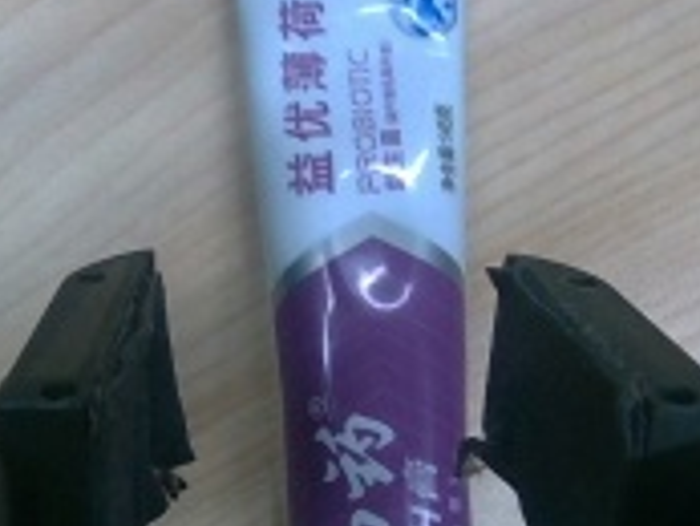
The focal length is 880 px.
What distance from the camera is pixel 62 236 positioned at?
0.533 ft

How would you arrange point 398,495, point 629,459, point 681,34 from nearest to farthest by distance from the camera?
point 629,459 → point 398,495 → point 681,34

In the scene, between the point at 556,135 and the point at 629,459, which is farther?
the point at 556,135

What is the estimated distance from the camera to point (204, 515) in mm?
158

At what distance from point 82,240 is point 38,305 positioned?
15mm

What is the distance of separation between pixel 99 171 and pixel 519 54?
0.279 feet

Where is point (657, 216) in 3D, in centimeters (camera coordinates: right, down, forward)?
(5.8, -0.9, 17.6)

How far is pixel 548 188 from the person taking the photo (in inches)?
6.87

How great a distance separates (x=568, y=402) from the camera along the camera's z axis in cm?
8.9

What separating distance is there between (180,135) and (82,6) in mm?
33

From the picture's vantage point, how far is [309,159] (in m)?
0.153

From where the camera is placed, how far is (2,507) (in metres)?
0.065

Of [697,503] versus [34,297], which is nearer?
[697,503]

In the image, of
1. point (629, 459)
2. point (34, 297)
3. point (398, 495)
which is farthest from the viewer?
point (34, 297)

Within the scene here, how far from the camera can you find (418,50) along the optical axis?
16.2cm

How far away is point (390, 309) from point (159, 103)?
6.2cm

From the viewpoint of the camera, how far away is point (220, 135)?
169mm

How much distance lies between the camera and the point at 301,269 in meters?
0.149

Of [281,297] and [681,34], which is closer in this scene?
[281,297]

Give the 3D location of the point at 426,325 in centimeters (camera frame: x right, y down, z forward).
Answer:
(1.2, 1.0, 14.7)

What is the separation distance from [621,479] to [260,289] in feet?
0.316

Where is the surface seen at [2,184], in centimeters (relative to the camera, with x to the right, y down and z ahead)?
(-6.7, -1.5, 16.3)

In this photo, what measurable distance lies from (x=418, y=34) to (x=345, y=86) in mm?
17
